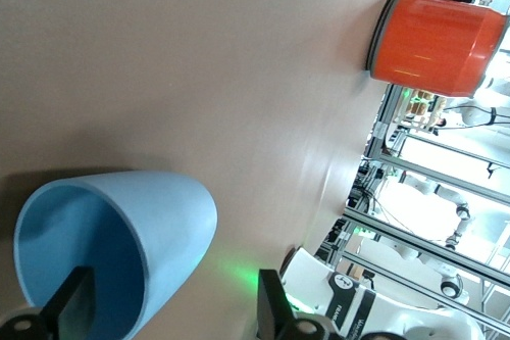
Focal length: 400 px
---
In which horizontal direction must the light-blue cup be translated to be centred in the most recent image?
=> Right
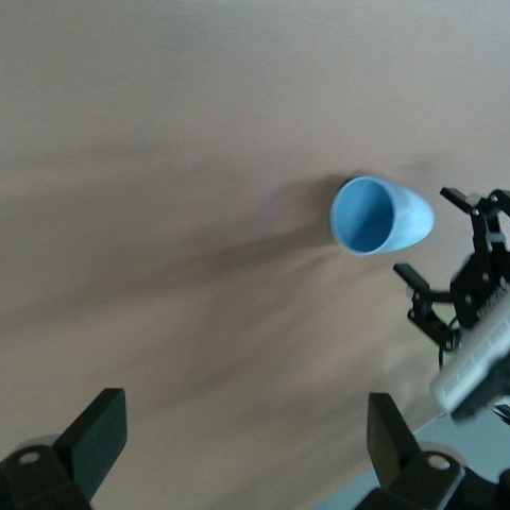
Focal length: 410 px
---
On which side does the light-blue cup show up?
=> Right
